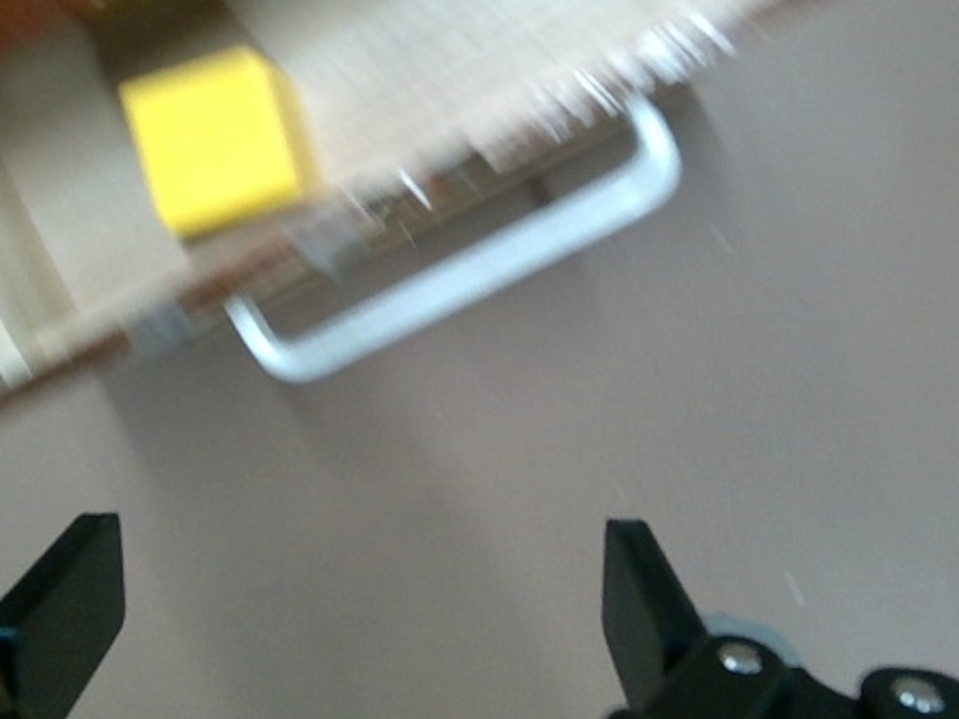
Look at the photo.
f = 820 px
(1) To point my fingers straight at the yellow block seen at (215,121), up or down in my image?
Solution: up
(2) what's the forward distance to the yellow block seen at (215,121) from the fingertips along the gripper's pointing direction
Solution: 12.8 centimeters
(3) left or right for the yellow block seen at (215,121)
Solution: left
(4) how far left or right do the fingers have to go to be in line with the handle seen at (554,232)
Solution: 5.7 centimeters to the right
(5) Up or down in my own frame, to aim at the handle seen at (554,232)?
Solution: up
(6) Estimate the camera's range to the handle seen at (554,232).
Solution: 28.4 centimeters
